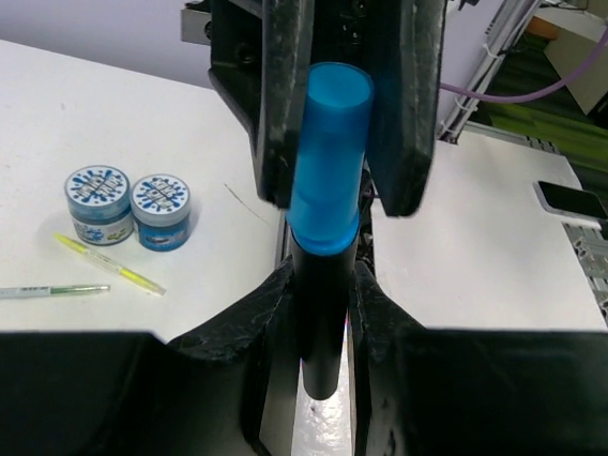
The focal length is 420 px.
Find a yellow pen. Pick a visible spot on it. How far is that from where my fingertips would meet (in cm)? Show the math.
Where the fingertips would meet: pixel (325, 267), depth ≈ 14.9 cm
Yellow pen: pixel (93, 256), depth ≈ 47.1 cm
Ahead = object depth - fingertip depth = 47.1 - 14.9 = 32.2 cm
Right of the fingertips ≈ -27.5 cm
Down from the fingertips ≈ 2.4 cm
Straight-line distance = √(ahead² + right² + down²) = √(32.2² + (-27.5)² + 2.4²) = 42.4 cm
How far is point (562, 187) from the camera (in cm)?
83.1
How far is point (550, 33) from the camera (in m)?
3.293
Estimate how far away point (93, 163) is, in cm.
55.6
